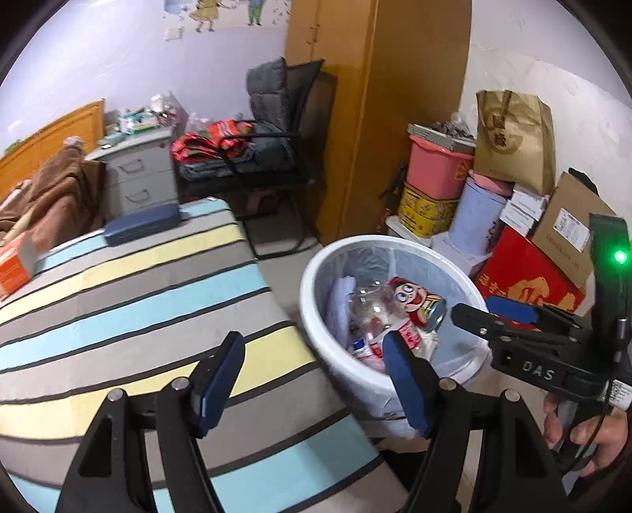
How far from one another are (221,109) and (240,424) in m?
1.453

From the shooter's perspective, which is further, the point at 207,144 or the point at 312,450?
the point at 207,144

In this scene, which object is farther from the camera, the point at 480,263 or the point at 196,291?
the point at 480,263

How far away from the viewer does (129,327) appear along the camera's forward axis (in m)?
0.199

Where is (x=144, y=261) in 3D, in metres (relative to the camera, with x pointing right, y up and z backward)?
(-0.230, 0.013, -0.274)

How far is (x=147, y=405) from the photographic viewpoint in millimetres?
61

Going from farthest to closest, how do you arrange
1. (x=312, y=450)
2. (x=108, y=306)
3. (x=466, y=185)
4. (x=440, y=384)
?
1. (x=466, y=185)
2. (x=108, y=306)
3. (x=312, y=450)
4. (x=440, y=384)

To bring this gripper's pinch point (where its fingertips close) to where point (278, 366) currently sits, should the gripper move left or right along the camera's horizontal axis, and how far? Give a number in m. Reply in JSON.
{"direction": "left", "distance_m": 0.029}

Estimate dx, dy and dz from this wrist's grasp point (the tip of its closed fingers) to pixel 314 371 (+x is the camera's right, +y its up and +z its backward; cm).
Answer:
(0.2, -5.2, -6.6)

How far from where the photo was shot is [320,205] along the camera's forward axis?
3.331ft

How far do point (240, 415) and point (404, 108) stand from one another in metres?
0.946

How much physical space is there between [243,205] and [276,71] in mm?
824

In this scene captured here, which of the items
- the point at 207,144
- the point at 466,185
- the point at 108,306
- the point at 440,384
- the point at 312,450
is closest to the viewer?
the point at 440,384

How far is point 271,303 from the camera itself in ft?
0.816

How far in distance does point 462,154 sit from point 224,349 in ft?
2.904

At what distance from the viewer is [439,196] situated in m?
0.768

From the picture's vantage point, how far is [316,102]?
2.644 feet

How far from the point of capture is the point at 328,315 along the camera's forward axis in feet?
0.996

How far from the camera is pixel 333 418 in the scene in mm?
166

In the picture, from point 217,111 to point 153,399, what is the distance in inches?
57.47

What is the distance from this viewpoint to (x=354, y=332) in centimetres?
30.0

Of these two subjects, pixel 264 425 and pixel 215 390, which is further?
pixel 264 425

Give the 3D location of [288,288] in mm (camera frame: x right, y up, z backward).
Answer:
(-96, -69, -947)

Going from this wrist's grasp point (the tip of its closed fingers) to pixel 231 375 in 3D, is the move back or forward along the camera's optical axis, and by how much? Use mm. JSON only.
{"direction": "back", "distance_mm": 38}

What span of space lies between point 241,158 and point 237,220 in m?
0.580

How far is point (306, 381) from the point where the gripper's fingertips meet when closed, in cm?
8.2

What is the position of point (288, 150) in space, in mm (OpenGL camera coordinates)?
(-85, 423, -778)
